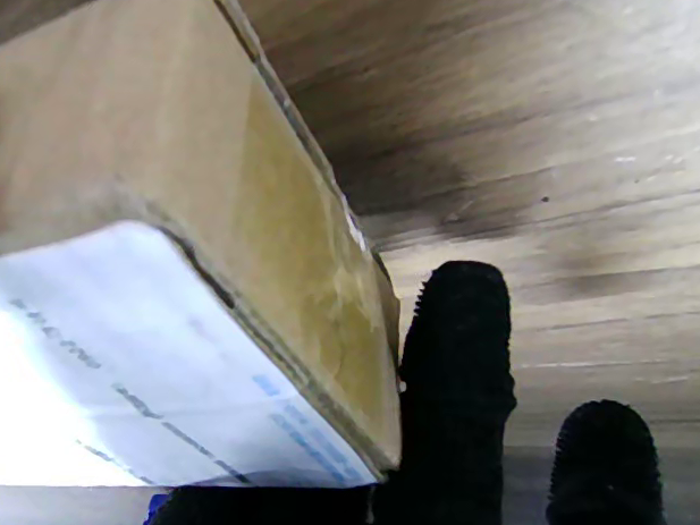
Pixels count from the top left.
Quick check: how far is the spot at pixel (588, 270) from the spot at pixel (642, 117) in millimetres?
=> 40 mm
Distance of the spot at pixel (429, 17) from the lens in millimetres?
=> 110 mm
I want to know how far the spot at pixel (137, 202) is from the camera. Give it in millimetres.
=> 64 mm
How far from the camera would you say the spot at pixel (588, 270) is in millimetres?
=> 147 mm
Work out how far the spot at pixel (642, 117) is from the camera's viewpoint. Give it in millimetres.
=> 117 mm
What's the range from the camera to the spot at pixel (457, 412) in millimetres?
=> 116 mm
